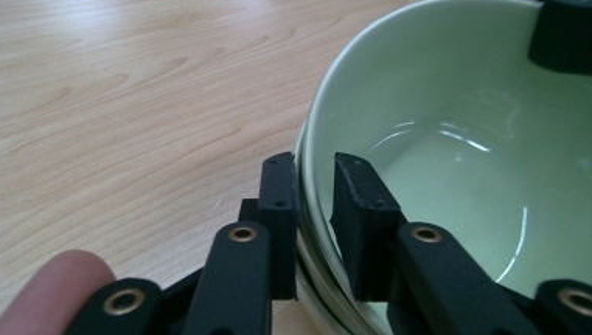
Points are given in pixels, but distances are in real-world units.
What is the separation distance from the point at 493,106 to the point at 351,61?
82 millimetres

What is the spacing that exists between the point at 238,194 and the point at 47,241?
0.344 ft

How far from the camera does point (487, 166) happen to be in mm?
167

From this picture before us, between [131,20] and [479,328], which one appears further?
[131,20]

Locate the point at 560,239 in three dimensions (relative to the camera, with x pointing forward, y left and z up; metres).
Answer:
(0.144, -0.110, -0.030)

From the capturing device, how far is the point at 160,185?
0.205 m

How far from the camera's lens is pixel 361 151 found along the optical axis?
16.0cm

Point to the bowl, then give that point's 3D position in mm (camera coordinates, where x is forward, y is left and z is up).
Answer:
(459, 155), at (170, -81, 6)

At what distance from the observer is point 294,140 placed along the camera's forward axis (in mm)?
247

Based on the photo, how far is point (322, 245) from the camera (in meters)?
0.088

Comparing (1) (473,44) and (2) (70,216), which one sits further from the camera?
(2) (70,216)

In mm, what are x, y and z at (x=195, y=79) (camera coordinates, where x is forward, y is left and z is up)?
(270, 82, 71)

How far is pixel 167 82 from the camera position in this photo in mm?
263

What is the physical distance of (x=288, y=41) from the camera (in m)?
0.327

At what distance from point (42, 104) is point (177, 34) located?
130mm

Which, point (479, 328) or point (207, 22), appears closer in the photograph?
point (479, 328)

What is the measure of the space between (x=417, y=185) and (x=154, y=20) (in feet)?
0.933

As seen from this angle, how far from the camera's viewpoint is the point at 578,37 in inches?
3.67
